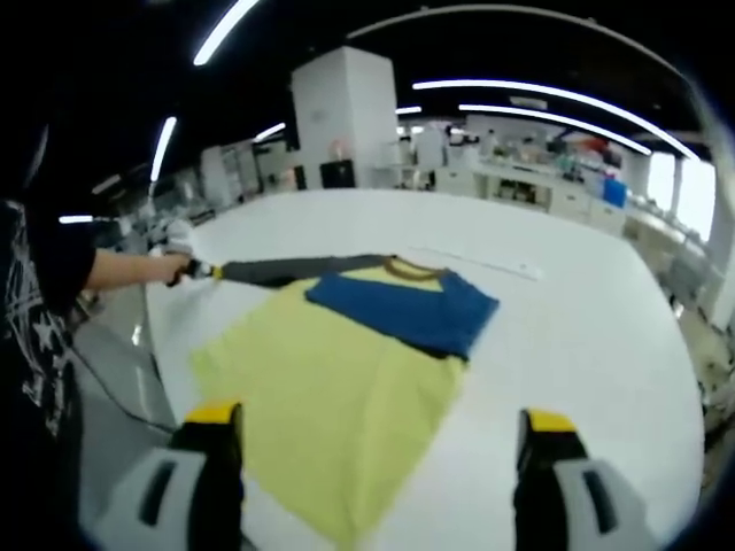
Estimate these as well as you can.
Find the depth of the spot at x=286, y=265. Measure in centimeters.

53.7 cm

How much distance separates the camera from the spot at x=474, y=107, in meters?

4.509 m

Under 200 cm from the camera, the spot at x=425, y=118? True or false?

False

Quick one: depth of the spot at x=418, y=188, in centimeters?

291.8 cm

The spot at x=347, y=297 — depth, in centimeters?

40.6 cm

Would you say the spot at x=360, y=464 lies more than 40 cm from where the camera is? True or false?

False

